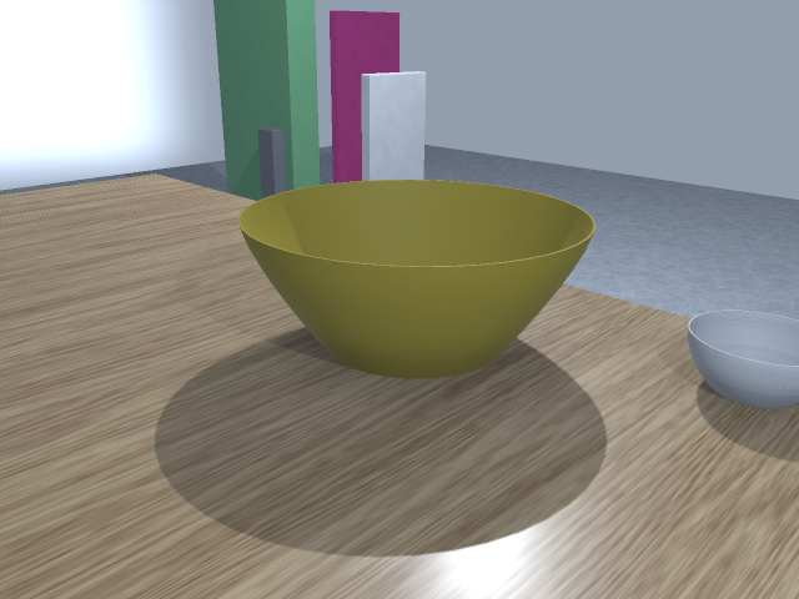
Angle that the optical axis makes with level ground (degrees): 20
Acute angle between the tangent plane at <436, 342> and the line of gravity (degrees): 33
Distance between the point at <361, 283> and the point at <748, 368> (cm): 24.1
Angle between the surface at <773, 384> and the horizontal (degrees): 70
